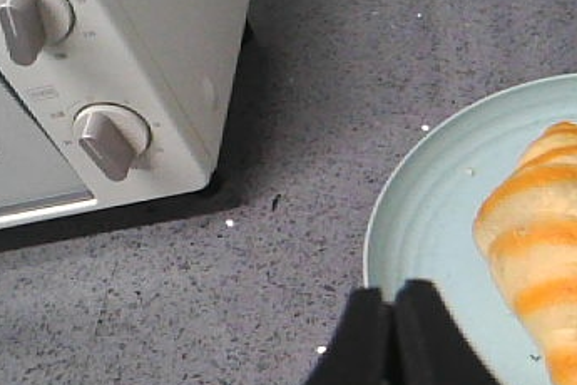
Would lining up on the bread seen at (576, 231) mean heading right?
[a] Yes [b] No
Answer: a
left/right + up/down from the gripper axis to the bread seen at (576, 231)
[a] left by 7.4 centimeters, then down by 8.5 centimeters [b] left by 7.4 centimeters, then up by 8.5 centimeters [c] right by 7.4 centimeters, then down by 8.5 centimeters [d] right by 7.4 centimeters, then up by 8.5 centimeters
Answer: c
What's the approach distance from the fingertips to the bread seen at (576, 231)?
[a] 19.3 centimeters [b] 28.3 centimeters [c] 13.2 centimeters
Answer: a
